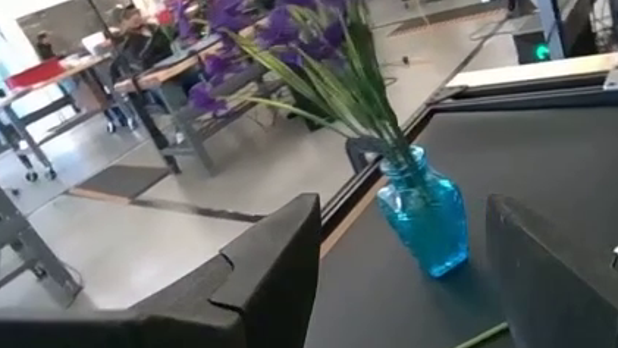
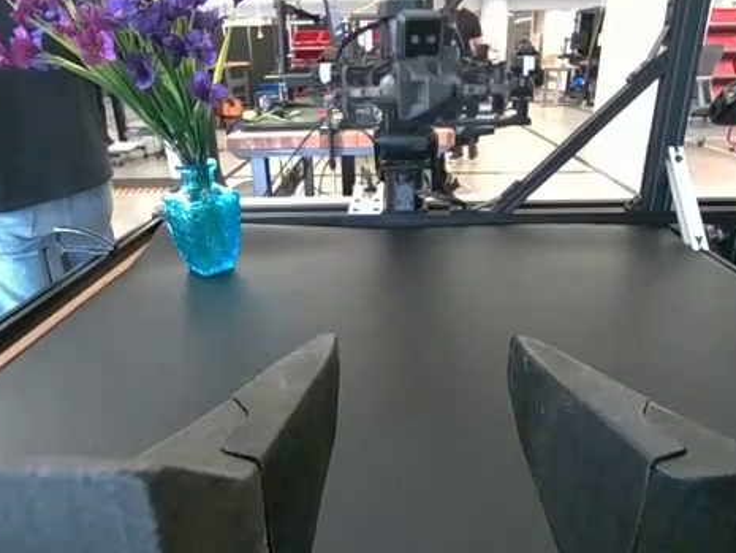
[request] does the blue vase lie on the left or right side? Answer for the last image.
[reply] left
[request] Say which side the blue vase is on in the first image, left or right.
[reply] right
